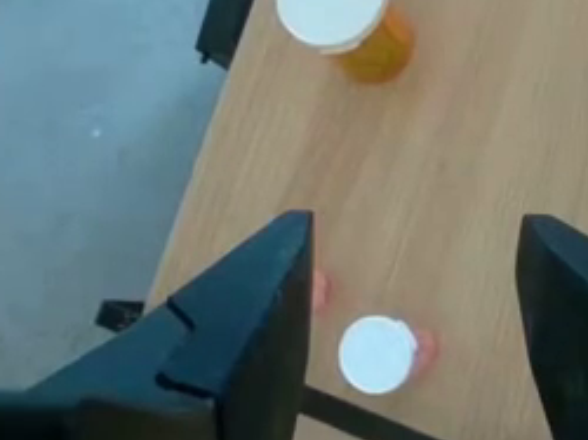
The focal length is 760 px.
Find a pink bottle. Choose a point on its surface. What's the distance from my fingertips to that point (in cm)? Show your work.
Where the fingertips would meet: pixel (419, 251), depth ~ 11.0 cm
Pink bottle: pixel (379, 354), depth ~ 27.3 cm
Ahead = object depth - fingertip depth = 27.3 - 11.0 = 16.3 cm
Right of the fingertips ~ 0.1 cm
Down from the fingertips ~ 6.6 cm
Distance = sqrt(ahead**2 + right**2 + down**2) = sqrt(16.3**2 + 0.1**2 + 6.6**2) = 17.6 cm
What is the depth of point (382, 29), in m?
0.310
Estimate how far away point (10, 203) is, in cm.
146.2
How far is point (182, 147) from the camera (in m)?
1.385
